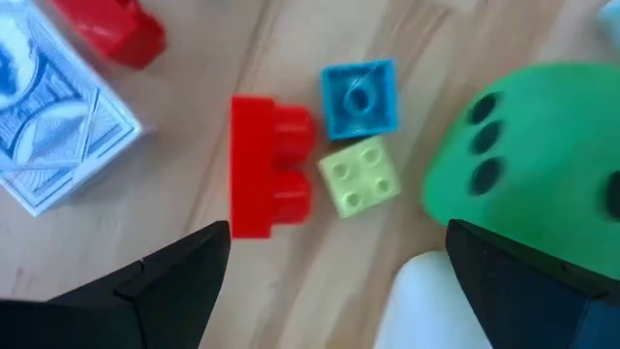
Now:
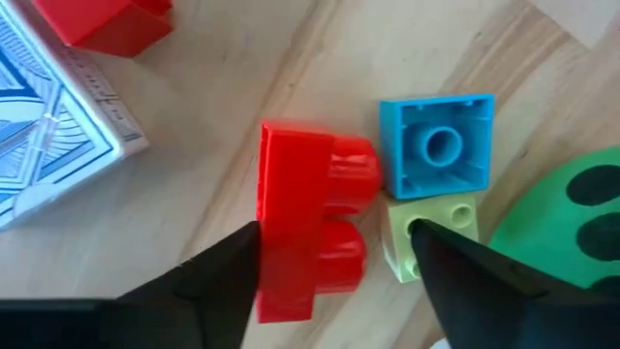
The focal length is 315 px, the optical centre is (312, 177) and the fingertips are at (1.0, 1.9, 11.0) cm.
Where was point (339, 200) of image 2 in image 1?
[285, 151]
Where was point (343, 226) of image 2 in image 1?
[291, 173]
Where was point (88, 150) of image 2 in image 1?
[118, 131]
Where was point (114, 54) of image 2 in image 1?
[130, 67]
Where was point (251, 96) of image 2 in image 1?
[226, 87]
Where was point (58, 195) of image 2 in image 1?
[101, 166]
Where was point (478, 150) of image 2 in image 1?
[386, 101]
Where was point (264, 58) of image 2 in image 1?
[232, 58]
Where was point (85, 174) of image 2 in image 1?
[118, 148]
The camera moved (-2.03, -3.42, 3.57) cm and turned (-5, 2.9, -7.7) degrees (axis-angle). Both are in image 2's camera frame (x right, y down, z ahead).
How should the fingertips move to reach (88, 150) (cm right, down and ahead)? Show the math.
Same point in image 1: (118, 131)
Lens distortion: small
With the camera's turn undone = (118, 131) rotated by (5, -2.9, 7.7) degrees = (101, 72)
Parallax in y = 72 - 150 = -78 px
Pixels from centre = 72 - 177 = -105 px
Depth = (focal length · move down - pixels from centre · move ahead) / parallax = (315 · (-3.42) - (-105) · 3.57) / (-78) = (-1077.3 - (-374.85)) / (-78) = -702.45 / (-78) = 9.0 cm
Right of the camera = (x - centre x) · depth / focal length = (88 - 312) · 9.0 / 315 = -6.4 cm
Down from the camera = (y - centre y) · depth / focal length = (150 - 177) · 9.0 / 315 = -0.8 cm
Offset = (right, down, depth) - fingertips = (-6.4, -0.8, 9.0) - (1.0, 1.9, 11.0) = (-7.4, -2.7, -2.0) cm
Between the fingers? no
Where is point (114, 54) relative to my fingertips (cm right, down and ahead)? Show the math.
Same point in image 1: (130, 67)
Lens distortion: small
With the camera's turn undone = (130, 67) rotated by (5, -2.9, 7.7) degrees = (120, 5)
Parallax in y = 5 - 54 = -49 px
Pixels from centre = 5 - 177 = -172 px
Depth = (focal length · move down - pixels from centre · move ahead) / parallax = (315 · (-3.42) - (-172) · 3.57) / (-49) = (-1077.3 - (-614.04)) / (-49) = -463.26 / (-49) = 9.5 cm
Right of the camera = (x - centre x) · depth / focal length = (114 - 312) · 9.5 / 315 = -6.0 cm
Down from the camera = (y - centre y) · depth / focal length = (54 - 177) · 9.5 / 315 = -3.7 cm
Offset = (right, down, depth) - fingertips = (-6.0, -3.7, 9.5) - (1.0, 1.9, 11.0) = (-7.0, -5.6, -1.5) cm
Between the fingers? no
